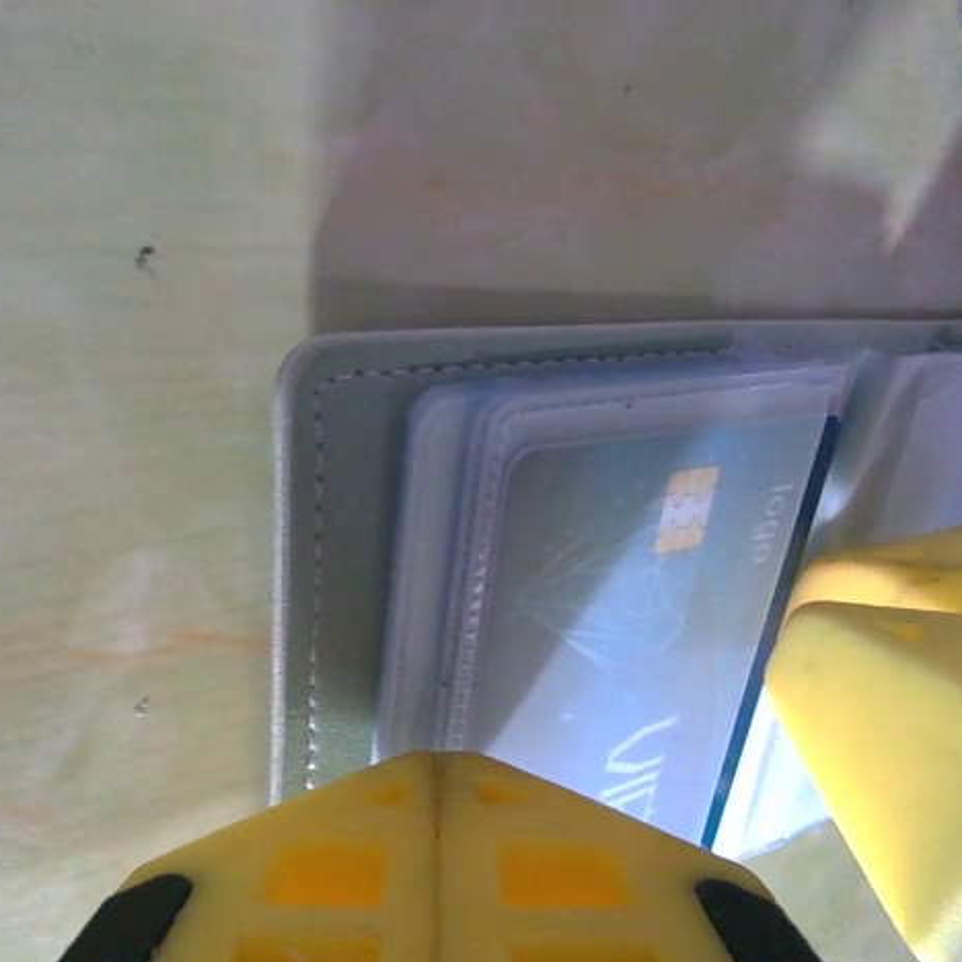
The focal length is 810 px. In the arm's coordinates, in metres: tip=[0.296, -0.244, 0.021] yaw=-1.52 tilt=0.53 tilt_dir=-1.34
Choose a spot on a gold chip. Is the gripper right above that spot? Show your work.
Gold chip: at (687, 510)
Going straight down, the gripper lands at: (434, 740)
Error right in the picture ≈ 0.036 m
Error up in the picture ≈ 0.022 m
Picture right, in the arm's axes = (cos(yaw), sin(yaw)) = (cos(-1.52), sin(-1.52)) = (0.051, -0.999)
Picture up, in the arm's axes = (-sin(yaw), cos(yaw)) = (0.999, 0.051)
Move = error right * picture right + error up * picture up = 0.036 * (0.051, -0.999) + 0.022 * (0.999, 0.051) = (0.024, -0.035) m
New position = tip + move = (0.296, -0.244) + (0.024, -0.035) = (0.320, -0.279) m
Distance to move = sqrt(0.024^2 + (-0.035)^2) = 0.042 m
Lined up (within 0.02 m)? 0.042 >= 0.02, so no
